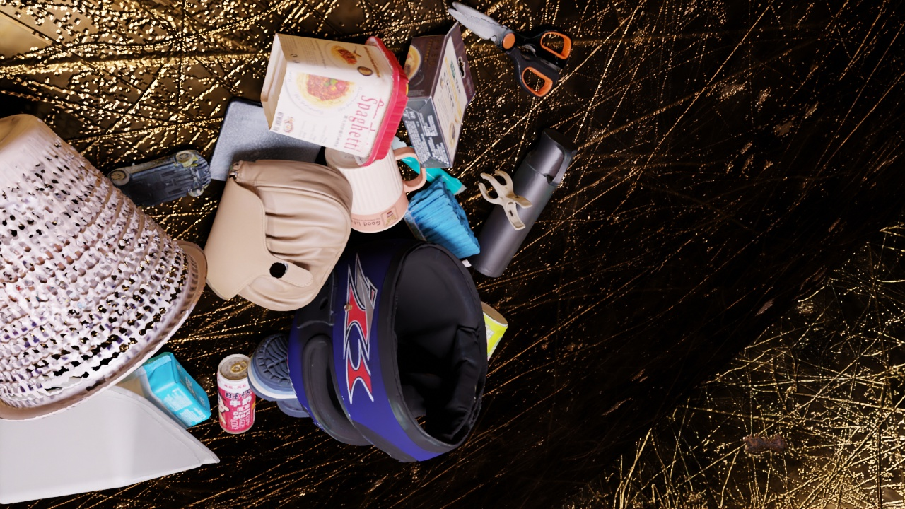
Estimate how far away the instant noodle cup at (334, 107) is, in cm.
67.2
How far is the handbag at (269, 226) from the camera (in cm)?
74.7
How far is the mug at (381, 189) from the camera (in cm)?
79.2
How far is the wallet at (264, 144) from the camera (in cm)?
72.7
